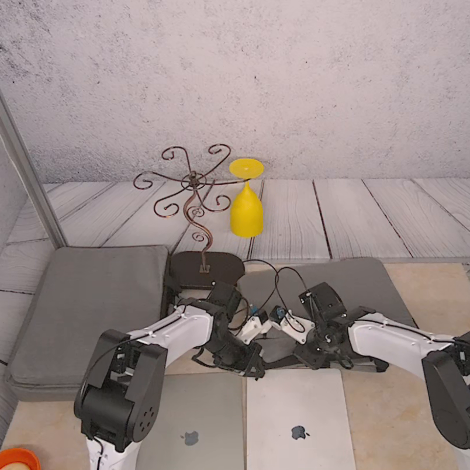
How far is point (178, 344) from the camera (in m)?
0.646
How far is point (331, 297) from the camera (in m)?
0.821
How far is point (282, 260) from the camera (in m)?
1.277
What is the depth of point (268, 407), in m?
0.939
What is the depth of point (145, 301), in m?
1.048
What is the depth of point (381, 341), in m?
0.666
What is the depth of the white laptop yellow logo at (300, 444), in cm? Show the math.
Edges: (246, 444), (353, 444)
True size ≈ 21.5 cm
Size in the image = 353 − 246 = 107 px
Focal length ≈ 440 px
Depth = focal length × true size ÷ size in the image = 440 × 21.5 ÷ 107 = 88.4 cm
